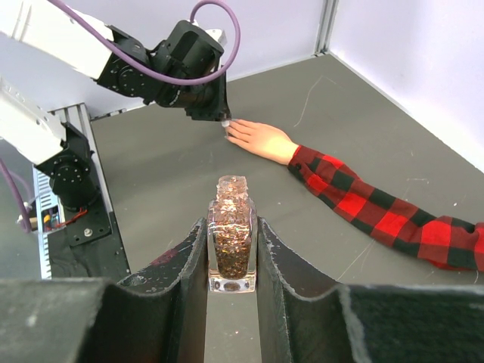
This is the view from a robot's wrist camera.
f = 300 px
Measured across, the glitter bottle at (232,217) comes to 2.0 centimetres.
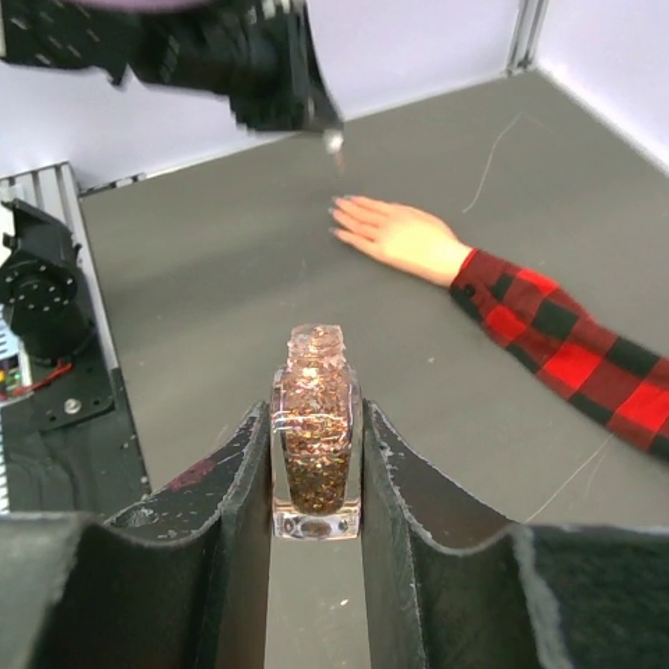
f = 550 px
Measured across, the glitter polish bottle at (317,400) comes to 2.0 centimetres.
